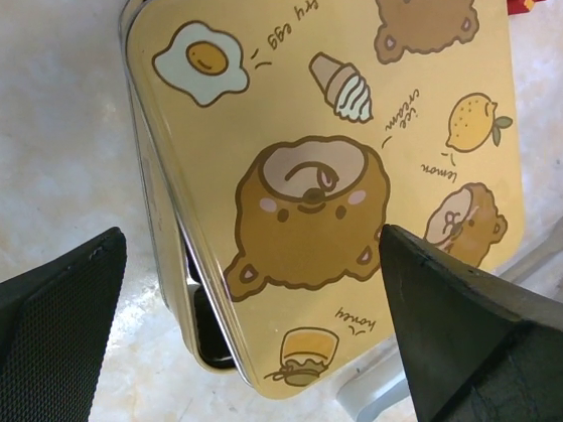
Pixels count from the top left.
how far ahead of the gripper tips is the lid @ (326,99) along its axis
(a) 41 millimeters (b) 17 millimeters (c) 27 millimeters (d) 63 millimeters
(d) 63 millimeters
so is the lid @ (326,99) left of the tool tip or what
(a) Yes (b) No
(b) No
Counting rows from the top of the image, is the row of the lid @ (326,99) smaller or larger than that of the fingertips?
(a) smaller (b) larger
(a) smaller
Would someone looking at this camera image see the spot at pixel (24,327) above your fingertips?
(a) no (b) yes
(a) no
